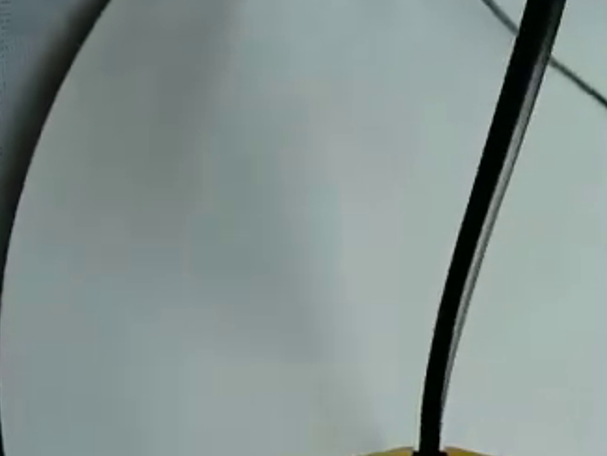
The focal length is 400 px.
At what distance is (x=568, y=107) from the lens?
252 mm

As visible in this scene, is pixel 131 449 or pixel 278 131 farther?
pixel 278 131

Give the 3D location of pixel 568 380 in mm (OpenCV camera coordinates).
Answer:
(127, 76, 151)

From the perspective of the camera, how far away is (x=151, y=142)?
0.555 feet

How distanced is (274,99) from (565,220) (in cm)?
17.9

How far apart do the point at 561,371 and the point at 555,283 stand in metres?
0.048

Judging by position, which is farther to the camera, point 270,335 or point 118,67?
point 118,67

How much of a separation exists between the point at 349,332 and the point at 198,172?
0.302ft

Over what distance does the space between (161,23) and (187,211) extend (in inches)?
5.13

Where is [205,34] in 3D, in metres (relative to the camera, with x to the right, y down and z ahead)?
(-0.063, -0.110, 0.205)

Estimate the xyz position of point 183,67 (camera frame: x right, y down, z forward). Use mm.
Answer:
(-68, -83, 191)

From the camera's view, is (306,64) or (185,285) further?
(306,64)

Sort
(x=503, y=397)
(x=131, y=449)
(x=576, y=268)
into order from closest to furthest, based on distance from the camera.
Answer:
(x=131, y=449) → (x=503, y=397) → (x=576, y=268)

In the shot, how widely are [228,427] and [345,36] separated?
21.7 cm

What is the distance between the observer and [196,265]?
14.9cm

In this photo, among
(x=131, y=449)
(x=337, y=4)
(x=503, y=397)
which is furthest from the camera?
(x=337, y=4)

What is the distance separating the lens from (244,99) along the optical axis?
18.8 cm

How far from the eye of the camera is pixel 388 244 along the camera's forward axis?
167 millimetres

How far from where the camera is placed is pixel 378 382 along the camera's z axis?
14.0 centimetres

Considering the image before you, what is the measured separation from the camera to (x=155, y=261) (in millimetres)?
147

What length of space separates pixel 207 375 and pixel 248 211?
6.7 cm

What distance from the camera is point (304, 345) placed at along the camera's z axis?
0.468 feet

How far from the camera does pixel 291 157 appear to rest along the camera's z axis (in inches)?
7.00
